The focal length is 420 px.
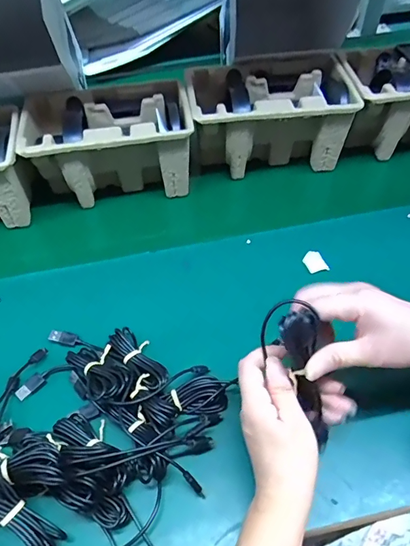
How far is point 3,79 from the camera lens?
585 millimetres

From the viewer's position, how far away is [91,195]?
1.985 feet

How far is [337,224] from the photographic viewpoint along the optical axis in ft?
1.84

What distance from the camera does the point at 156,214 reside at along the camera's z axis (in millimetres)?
621

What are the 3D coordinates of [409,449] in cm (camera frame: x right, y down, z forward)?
(18.7, 16.2, 37.6)

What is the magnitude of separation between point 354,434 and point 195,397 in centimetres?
15.0

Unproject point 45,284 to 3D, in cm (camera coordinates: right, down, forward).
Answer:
(-19.8, 1.5, 51.0)

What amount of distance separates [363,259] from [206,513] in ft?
1.24

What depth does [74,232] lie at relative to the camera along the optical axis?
2.019 feet

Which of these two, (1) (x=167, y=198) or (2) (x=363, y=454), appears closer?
(2) (x=363, y=454)

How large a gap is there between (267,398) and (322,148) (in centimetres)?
41.9

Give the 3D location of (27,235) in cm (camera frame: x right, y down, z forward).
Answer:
(-25.6, -5.3, 60.0)

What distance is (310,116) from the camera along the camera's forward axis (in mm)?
569

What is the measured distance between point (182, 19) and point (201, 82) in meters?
0.28

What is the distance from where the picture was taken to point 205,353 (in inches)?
22.17

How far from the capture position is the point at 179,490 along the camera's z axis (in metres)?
0.35

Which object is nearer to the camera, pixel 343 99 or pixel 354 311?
pixel 354 311

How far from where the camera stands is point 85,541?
328mm

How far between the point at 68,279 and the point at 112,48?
2.047 ft

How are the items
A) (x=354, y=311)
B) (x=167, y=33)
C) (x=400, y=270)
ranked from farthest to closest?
(x=167, y=33), (x=400, y=270), (x=354, y=311)

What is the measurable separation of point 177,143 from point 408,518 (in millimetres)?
477

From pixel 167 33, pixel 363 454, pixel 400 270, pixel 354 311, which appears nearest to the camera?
pixel 354 311

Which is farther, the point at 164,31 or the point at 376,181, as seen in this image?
the point at 164,31
